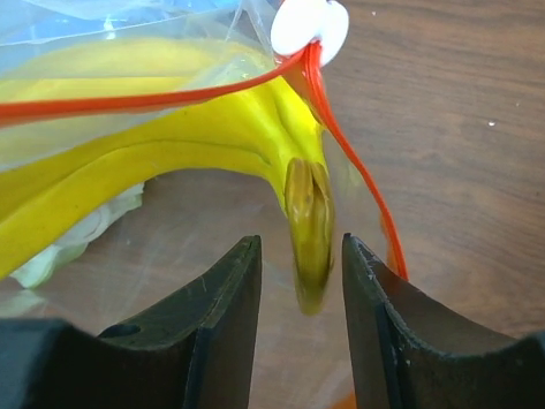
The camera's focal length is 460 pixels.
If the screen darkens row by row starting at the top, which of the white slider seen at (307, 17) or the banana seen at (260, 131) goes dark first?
the white slider

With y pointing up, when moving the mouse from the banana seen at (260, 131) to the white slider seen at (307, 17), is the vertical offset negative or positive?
positive

